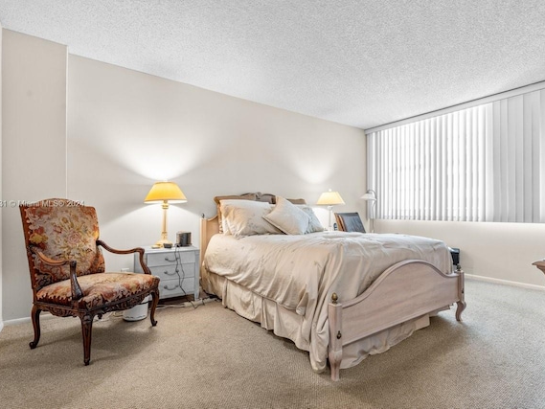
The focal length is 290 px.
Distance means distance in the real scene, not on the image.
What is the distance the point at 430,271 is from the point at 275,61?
257 centimetres

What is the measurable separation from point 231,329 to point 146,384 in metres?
0.88

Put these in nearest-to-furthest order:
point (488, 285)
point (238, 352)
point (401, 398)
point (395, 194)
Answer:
1. point (401, 398)
2. point (238, 352)
3. point (488, 285)
4. point (395, 194)

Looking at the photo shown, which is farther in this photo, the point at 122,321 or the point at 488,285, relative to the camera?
the point at 488,285

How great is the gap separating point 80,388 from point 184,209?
7.30ft

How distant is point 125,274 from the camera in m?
2.41

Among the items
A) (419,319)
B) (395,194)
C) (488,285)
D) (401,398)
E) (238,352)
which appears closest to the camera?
(401,398)

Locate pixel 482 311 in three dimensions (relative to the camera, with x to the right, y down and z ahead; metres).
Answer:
(2.12, 1.08, 2.96)

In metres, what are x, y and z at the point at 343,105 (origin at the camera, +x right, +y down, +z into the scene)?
(1.09, -1.52, 4.50)

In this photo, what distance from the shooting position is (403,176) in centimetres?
532

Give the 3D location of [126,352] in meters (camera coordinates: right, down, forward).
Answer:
(-1.04, 1.06, 2.09)

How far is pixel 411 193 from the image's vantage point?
17.0 feet

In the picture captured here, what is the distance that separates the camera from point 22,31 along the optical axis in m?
2.66

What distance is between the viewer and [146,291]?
2342 millimetres

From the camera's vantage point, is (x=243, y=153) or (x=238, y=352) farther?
(x=243, y=153)

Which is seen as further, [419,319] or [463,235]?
[463,235]

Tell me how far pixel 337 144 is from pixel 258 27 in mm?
3169

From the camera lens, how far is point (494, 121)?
4134 mm

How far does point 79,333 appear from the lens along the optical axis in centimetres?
243

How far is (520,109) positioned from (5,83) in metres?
5.81

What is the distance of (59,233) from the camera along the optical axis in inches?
93.8

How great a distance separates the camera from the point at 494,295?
11.5ft

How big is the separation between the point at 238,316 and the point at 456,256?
3532mm
